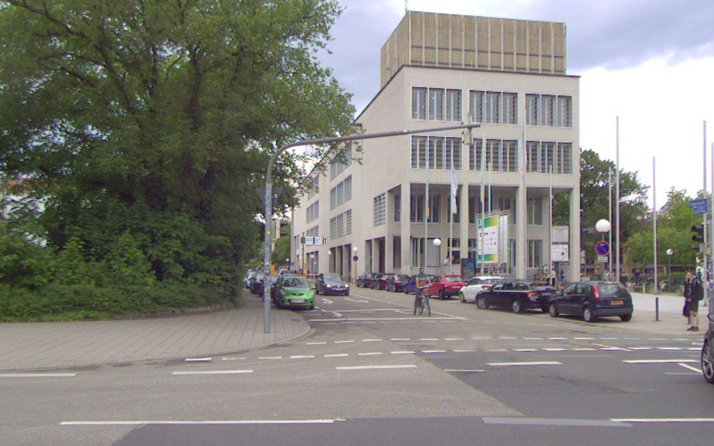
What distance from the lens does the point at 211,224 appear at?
25286mm

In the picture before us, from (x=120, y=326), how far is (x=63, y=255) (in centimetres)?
482

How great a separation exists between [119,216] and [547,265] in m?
38.0

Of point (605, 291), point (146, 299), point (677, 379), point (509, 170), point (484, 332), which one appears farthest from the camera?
point (509, 170)

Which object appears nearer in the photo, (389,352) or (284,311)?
(389,352)

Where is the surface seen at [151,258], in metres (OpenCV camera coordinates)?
(-8.18, 1.38, 23.41)

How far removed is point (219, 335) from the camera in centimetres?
1473

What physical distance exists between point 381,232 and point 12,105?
42.9 metres

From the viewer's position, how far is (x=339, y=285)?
4032 cm

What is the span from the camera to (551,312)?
2485cm

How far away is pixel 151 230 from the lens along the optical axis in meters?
22.7

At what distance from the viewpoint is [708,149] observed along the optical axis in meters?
41.7

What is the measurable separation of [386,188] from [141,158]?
122ft

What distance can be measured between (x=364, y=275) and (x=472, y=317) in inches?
1462

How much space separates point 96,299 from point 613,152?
91.2 feet

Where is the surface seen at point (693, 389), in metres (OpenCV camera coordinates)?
(4.61, 2.20, 8.41)

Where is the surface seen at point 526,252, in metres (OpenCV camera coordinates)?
(17.31, 3.02, 62.34)

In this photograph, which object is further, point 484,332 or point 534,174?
point 534,174

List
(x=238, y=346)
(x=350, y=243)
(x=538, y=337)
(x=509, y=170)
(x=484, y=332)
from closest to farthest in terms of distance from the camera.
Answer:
1. (x=238, y=346)
2. (x=538, y=337)
3. (x=484, y=332)
4. (x=509, y=170)
5. (x=350, y=243)

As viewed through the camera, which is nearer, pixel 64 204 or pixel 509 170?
pixel 64 204

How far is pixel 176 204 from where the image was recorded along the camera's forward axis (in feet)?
82.4

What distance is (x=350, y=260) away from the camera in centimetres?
7410

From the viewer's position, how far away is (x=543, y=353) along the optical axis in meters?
11.8
